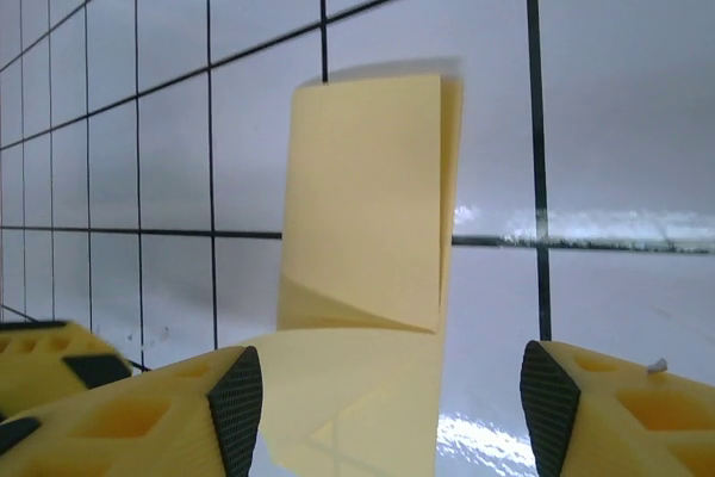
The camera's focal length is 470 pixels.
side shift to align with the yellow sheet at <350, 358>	left by 16 mm
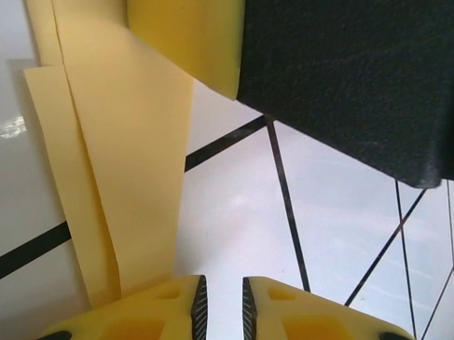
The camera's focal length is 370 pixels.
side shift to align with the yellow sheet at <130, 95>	left by 22 mm
